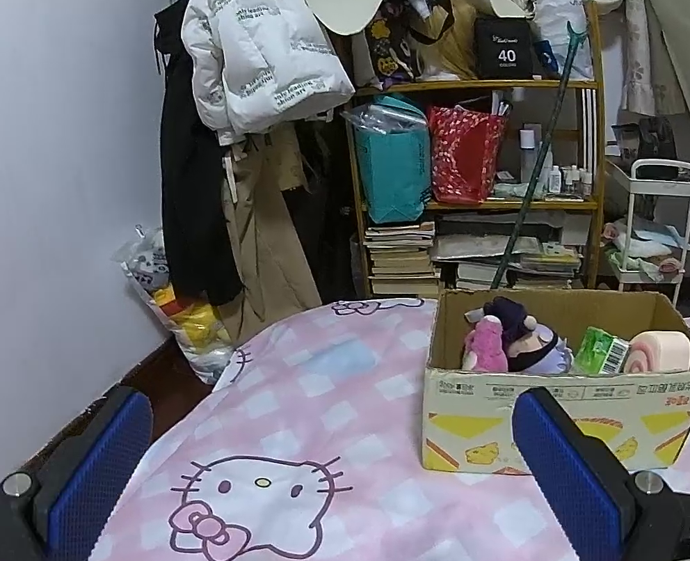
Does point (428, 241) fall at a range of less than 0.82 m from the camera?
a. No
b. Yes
a
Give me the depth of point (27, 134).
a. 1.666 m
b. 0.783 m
b
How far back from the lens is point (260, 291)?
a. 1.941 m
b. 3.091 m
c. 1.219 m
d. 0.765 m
c
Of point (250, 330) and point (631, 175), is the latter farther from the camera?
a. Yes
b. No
b
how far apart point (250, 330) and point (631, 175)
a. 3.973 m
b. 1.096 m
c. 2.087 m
b
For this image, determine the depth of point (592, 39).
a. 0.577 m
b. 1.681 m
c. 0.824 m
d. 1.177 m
c
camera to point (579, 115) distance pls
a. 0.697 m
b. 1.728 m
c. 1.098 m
c
